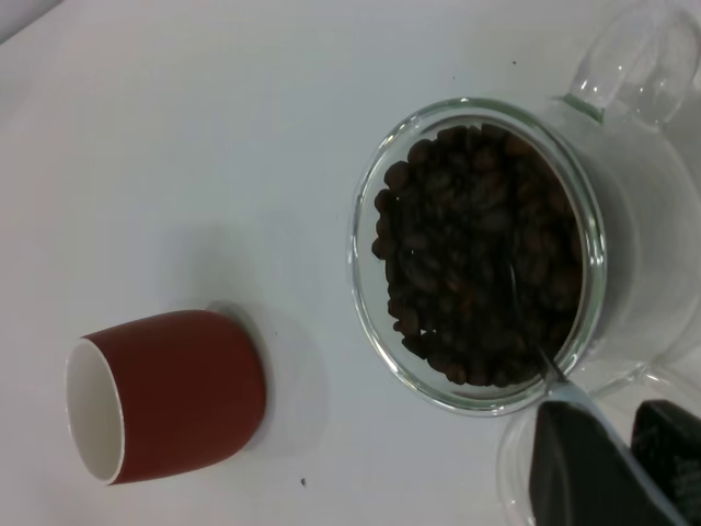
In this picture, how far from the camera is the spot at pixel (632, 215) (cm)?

22 centimetres

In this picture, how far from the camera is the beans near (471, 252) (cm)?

19 centimetres

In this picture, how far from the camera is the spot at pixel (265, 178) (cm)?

37 centimetres

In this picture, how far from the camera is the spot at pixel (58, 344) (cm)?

63 centimetres

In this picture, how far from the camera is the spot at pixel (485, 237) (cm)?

19 centimetres

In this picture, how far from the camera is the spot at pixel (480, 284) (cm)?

19 centimetres

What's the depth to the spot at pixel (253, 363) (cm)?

39 centimetres

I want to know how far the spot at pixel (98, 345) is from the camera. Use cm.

35 centimetres

